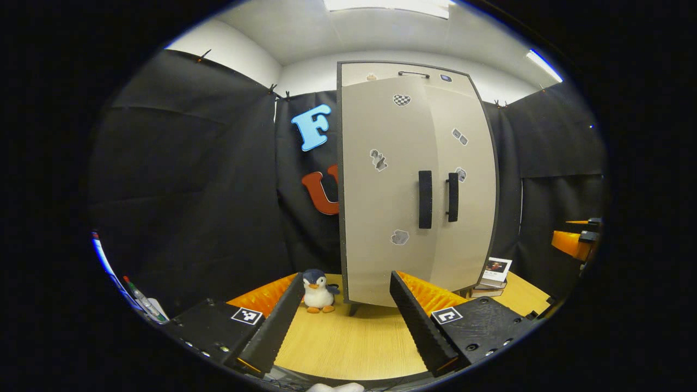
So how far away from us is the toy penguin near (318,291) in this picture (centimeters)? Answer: about 61.2 centimeters
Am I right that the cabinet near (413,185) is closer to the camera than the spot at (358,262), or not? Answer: yes
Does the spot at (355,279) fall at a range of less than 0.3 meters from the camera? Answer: no
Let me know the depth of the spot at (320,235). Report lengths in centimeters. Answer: about 108.5 centimeters
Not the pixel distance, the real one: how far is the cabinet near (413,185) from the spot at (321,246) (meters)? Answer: about 0.856 meters
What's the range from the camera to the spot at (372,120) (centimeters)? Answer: about 42.4 centimeters
